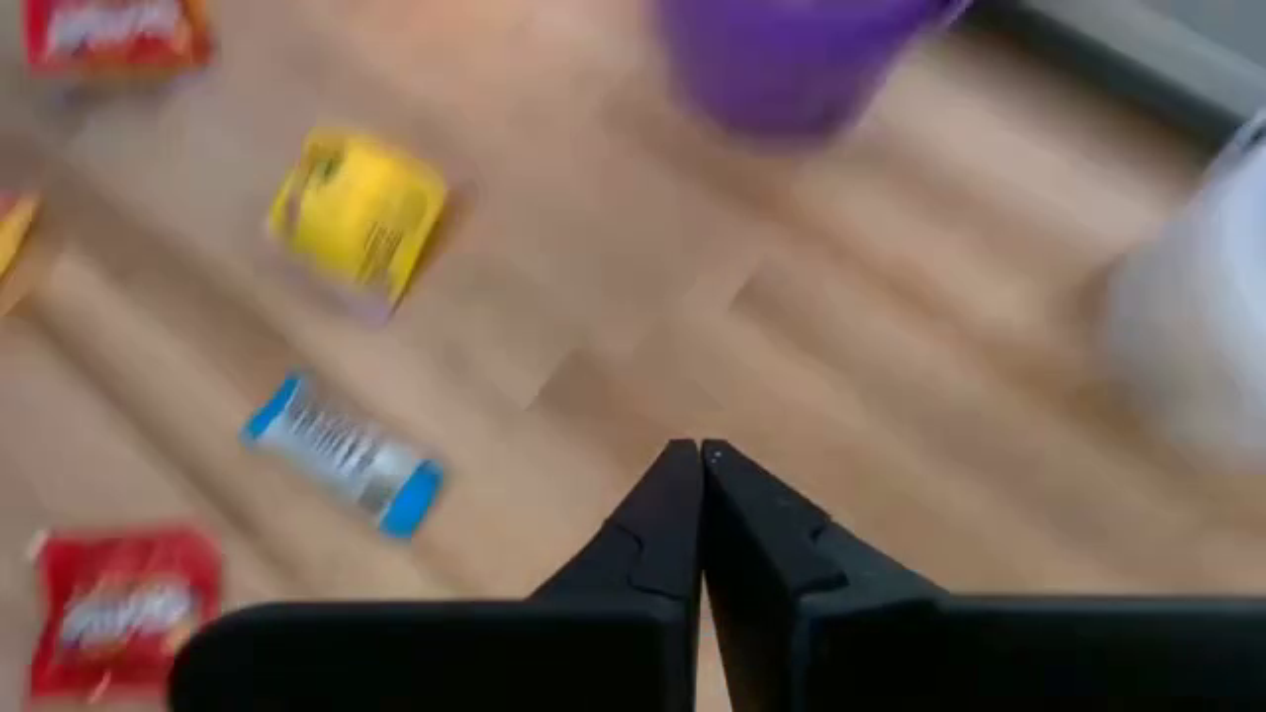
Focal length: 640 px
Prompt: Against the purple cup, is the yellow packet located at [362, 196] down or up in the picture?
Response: Down.

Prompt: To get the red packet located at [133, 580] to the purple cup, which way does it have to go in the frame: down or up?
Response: Up.

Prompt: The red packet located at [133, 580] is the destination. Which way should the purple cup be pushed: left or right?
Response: Left.

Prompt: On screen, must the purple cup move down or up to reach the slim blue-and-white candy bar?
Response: Down.

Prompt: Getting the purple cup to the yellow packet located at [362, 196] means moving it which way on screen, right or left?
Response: Left.

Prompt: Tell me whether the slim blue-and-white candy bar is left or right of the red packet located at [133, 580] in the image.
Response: Right.

